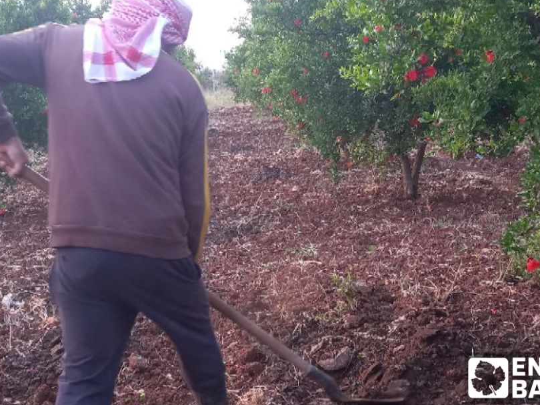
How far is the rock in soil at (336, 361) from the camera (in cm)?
345.5
